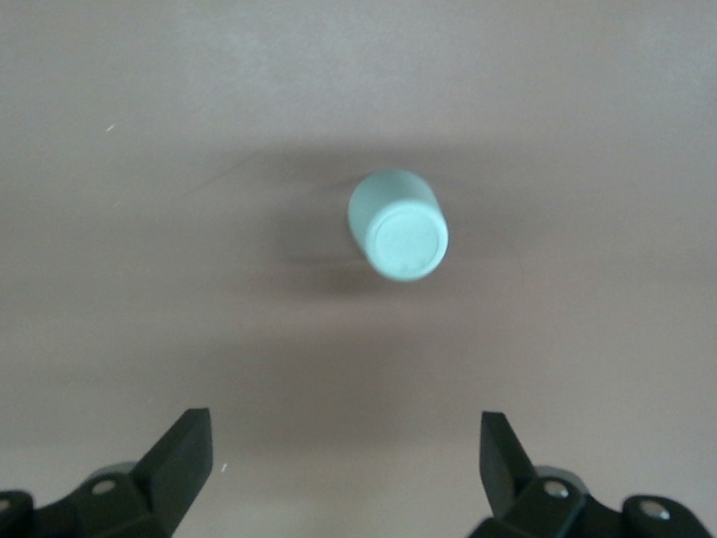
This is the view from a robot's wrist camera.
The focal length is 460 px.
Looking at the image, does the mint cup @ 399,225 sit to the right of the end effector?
Yes

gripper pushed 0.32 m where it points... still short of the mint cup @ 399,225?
No

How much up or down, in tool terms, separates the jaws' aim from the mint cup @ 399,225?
Just 0.063 m up.

